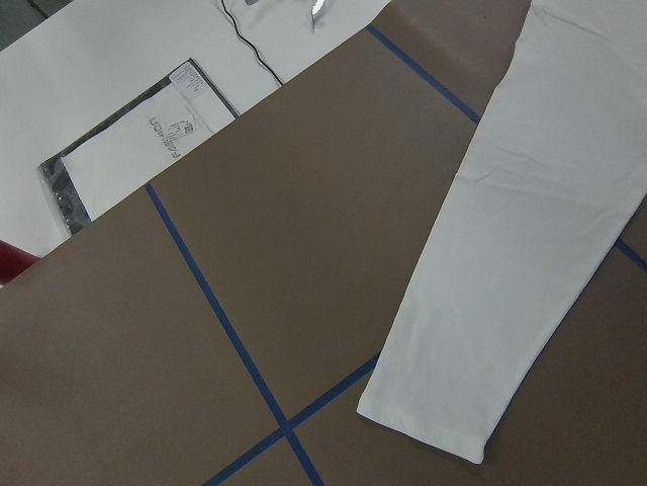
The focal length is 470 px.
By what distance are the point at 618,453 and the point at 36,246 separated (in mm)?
884

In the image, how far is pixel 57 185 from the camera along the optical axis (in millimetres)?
865

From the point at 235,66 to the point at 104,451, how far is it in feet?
2.194

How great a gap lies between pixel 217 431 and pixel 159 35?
80.3cm

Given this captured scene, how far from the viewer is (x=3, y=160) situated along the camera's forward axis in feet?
3.037

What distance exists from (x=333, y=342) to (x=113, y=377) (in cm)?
27.7

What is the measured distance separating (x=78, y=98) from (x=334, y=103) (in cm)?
59.1

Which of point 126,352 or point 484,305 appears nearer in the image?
point 484,305

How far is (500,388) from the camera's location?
1.547 feet

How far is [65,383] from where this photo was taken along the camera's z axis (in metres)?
0.589

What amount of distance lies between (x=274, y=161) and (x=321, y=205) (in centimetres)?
10.1

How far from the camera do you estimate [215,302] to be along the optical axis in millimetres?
584

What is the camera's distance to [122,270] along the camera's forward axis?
63.4 centimetres

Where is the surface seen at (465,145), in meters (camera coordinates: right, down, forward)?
(0.176, -0.125, 0.585)

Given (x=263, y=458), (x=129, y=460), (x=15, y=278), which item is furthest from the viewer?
(x=15, y=278)

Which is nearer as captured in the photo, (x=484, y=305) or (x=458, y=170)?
(x=484, y=305)

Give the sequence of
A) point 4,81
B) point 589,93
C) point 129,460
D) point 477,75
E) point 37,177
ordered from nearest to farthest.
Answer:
1. point 129,460
2. point 589,93
3. point 477,75
4. point 37,177
5. point 4,81

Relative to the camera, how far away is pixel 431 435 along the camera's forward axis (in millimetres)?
470

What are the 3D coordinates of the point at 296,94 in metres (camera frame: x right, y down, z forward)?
(-0.040, -0.219, 0.681)

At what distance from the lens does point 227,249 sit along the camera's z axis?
608 mm

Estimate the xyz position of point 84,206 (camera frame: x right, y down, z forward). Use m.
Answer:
(-0.423, -0.070, 0.830)

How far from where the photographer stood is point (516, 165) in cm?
55.9

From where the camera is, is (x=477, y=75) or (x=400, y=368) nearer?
(x=400, y=368)
